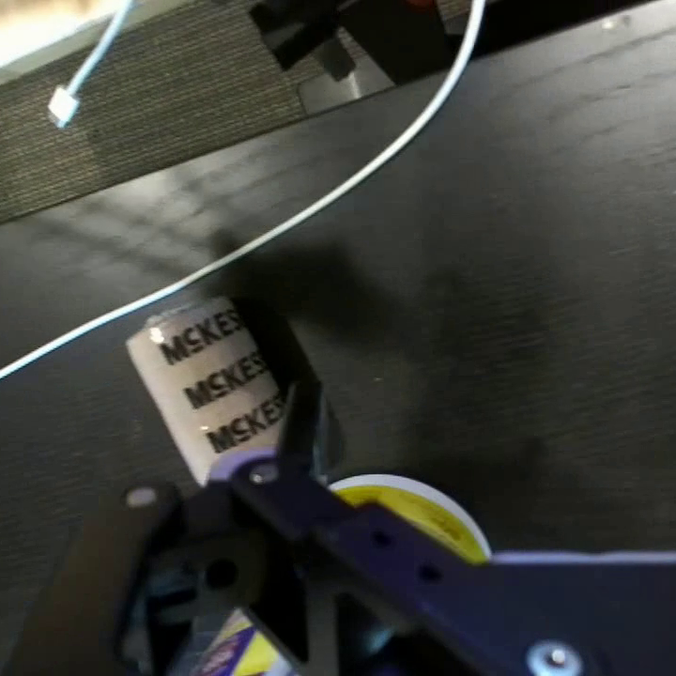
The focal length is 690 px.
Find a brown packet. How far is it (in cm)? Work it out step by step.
Pixel: (206, 380)
Opposite edges: (159, 411), (263, 356)
Span in the image = sqrt((263 - 159)^2 + (411 - 356)^2) = 118 px
Real span ≈ 5.1 cm
Depth = focal length * real span / span in the image = 690 * 5.1 / 118 = 29.8 cm
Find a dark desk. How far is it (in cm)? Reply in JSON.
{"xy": [581, 236], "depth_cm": 30.5}
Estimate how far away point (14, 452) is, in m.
0.373
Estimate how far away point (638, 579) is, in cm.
9.3
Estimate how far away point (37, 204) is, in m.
1.155
